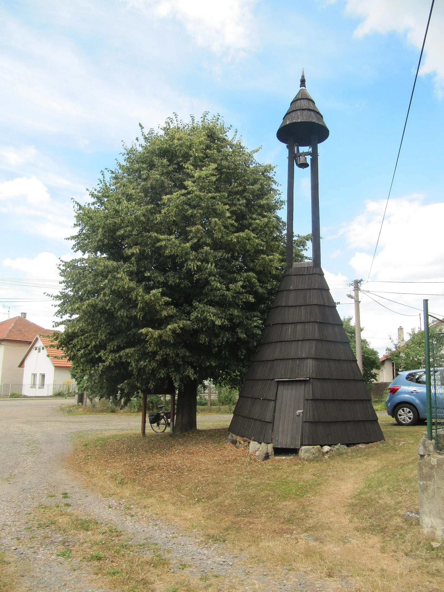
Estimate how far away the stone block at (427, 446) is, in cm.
548.4
